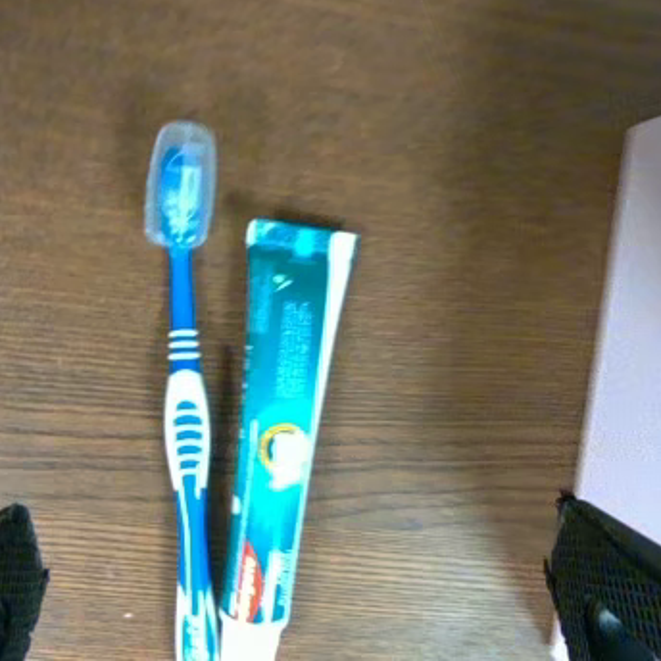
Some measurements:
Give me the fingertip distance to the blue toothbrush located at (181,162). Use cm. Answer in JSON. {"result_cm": 11.8}
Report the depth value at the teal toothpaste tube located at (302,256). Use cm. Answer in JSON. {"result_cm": 19.5}
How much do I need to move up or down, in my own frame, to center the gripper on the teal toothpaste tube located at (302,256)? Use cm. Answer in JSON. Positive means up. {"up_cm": 0.3}
